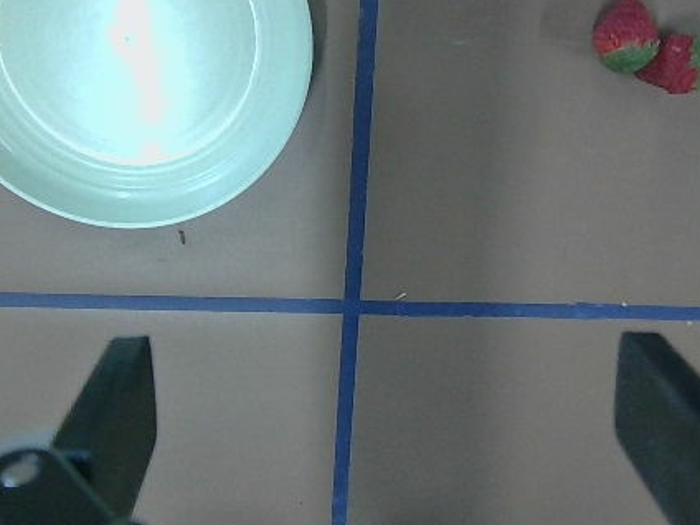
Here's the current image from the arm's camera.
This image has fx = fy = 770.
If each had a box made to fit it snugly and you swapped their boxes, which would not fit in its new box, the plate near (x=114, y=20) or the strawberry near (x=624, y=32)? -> the plate
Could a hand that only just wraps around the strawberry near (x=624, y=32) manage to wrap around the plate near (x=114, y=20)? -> no
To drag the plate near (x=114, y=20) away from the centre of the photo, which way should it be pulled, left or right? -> left
